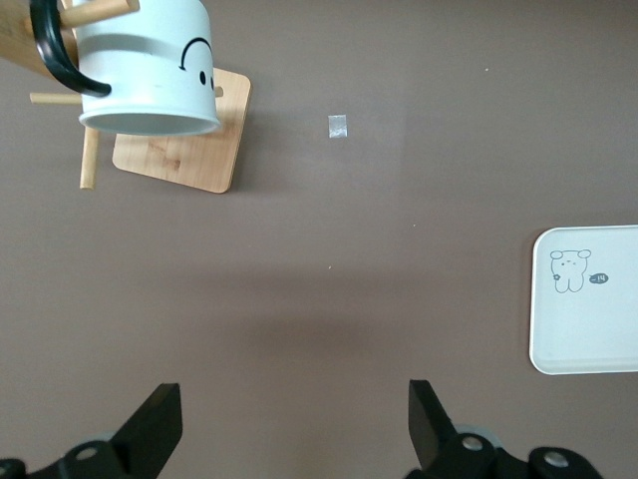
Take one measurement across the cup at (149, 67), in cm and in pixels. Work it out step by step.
Actual size: about 10.3 cm
Edge pixels: (49, 67), (212, 67)
Apparent size = 212 - 49 = 163 px
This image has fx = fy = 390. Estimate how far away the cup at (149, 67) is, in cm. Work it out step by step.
Distance from the camera = focal length * actual size / apparent size = 390 * 10.3 / 163 = 24.6 cm
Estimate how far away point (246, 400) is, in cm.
57.7
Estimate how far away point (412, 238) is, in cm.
55.0
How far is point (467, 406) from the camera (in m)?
0.58
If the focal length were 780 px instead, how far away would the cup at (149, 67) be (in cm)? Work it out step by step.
Distance from the camera = focal length * actual size / apparent size = 780 * 10.3 / 163 = 49.3 cm
